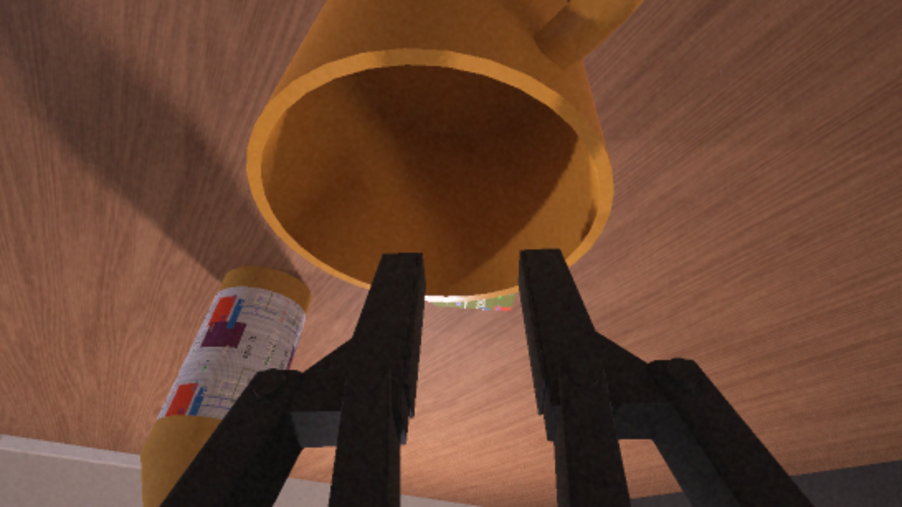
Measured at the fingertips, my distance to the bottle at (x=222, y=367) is 0.201 m.
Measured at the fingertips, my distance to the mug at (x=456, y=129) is 0.097 m.
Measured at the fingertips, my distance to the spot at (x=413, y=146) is 0.088 m.
